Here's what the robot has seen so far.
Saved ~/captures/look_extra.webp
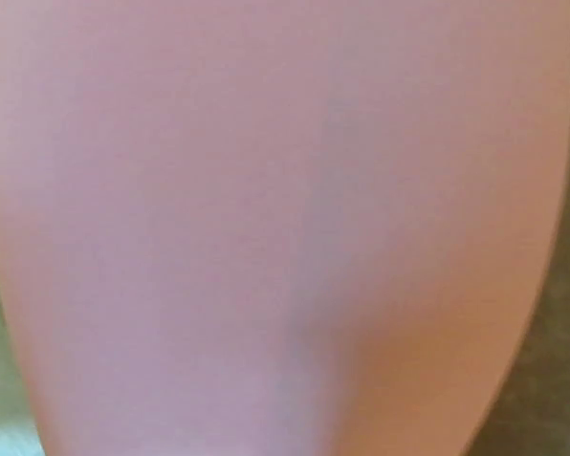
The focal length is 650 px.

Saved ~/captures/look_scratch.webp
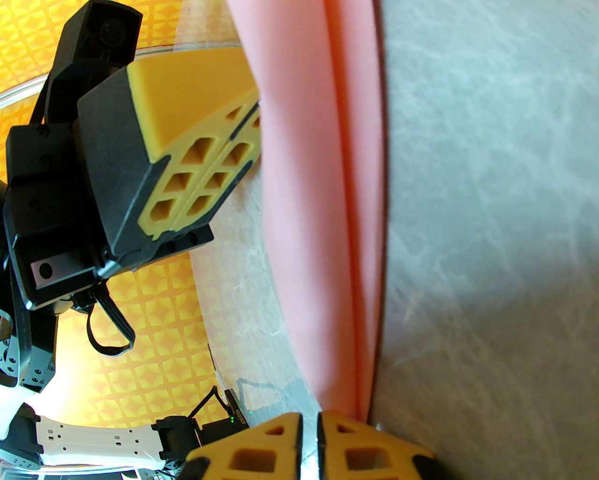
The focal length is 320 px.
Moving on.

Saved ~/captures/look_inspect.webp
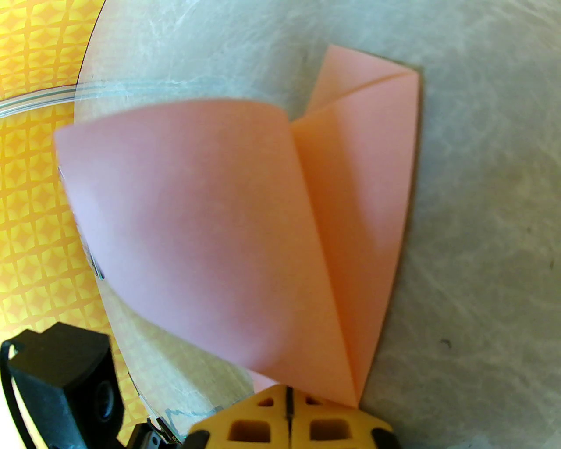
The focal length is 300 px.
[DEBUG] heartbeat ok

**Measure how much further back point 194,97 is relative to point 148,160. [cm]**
2.6 cm

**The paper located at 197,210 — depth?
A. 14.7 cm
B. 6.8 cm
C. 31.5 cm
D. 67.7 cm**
B

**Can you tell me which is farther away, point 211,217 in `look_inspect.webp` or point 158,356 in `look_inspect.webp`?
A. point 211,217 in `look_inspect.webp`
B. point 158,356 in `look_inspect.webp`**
B

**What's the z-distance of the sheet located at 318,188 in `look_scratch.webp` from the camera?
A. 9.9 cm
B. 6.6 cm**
B

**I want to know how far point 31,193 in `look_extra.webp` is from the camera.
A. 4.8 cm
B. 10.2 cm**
B

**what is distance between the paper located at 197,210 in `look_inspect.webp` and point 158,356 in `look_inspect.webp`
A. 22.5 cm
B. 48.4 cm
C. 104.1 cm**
A

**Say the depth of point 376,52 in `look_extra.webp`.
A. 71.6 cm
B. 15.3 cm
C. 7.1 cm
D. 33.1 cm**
C

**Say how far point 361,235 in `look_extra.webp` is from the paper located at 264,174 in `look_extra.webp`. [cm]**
1.4 cm

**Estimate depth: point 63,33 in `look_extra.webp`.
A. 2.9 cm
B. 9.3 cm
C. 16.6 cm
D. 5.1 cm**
B

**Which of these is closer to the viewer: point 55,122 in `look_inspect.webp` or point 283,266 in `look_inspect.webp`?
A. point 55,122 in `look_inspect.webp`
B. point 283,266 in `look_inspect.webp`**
B

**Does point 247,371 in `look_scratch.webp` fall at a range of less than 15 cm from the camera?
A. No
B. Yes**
A

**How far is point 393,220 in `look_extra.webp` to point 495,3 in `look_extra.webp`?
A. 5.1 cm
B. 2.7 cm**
B

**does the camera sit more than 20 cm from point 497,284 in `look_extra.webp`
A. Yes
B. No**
B

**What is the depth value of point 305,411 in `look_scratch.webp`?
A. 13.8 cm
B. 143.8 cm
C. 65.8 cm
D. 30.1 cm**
A

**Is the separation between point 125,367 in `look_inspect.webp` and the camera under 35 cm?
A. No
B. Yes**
A

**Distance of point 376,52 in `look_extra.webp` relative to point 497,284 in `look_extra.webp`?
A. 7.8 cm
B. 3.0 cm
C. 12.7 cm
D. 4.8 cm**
B

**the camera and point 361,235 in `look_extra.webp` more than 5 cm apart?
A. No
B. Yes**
B

